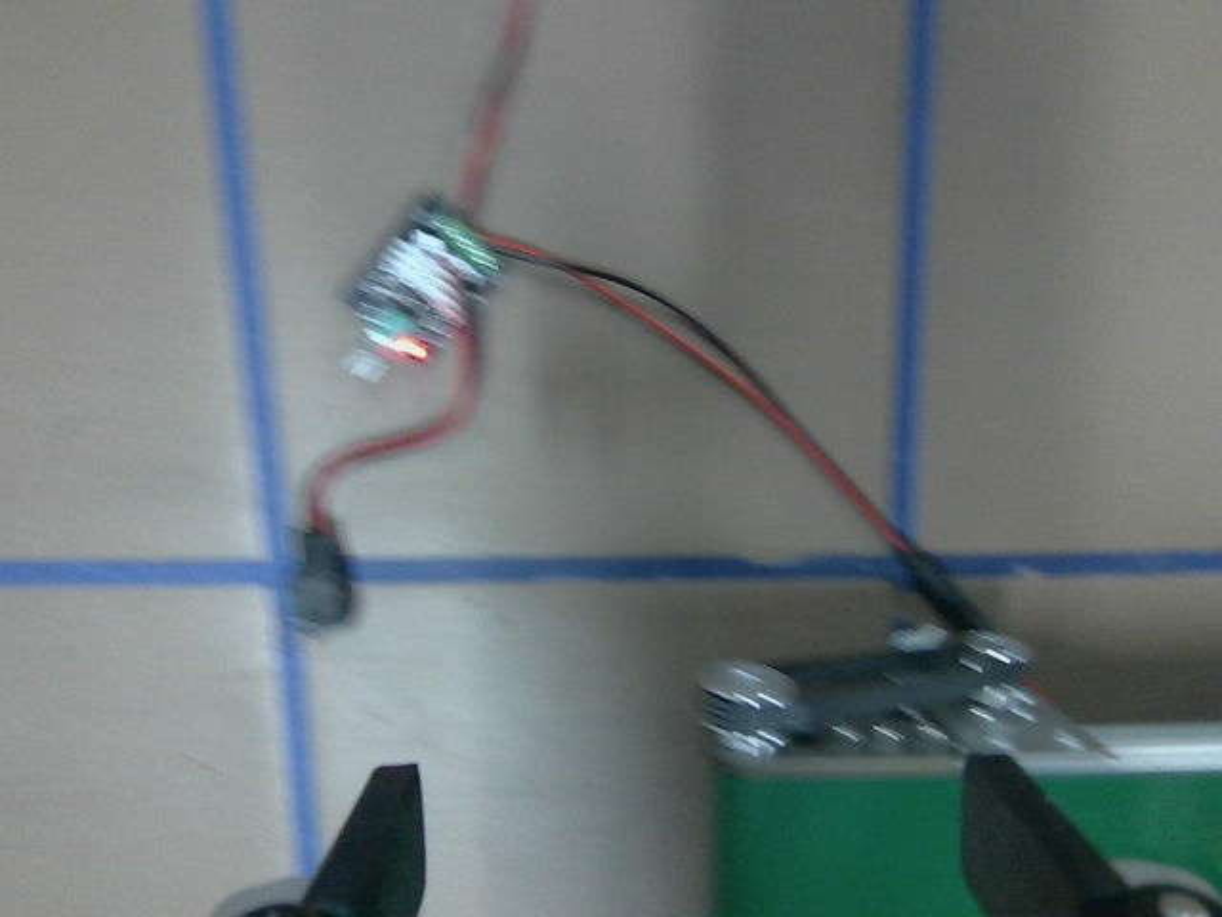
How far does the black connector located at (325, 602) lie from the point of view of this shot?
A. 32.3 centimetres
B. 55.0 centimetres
A
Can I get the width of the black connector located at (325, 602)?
1.9 centimetres
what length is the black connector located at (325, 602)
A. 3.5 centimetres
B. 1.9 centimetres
A
